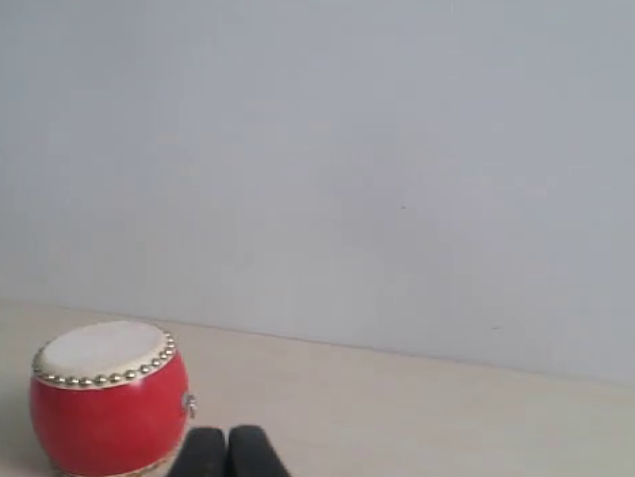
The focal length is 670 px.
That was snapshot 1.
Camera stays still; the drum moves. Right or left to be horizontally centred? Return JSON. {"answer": "right"}
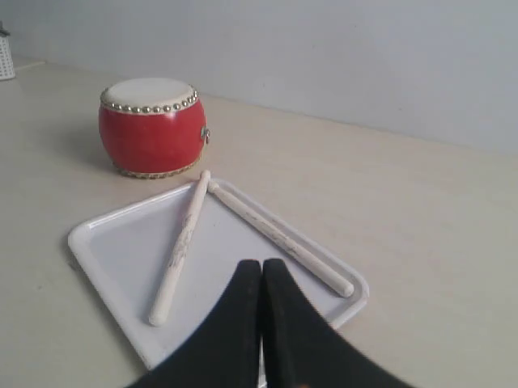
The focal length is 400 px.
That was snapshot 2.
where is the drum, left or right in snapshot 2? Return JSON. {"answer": "left"}
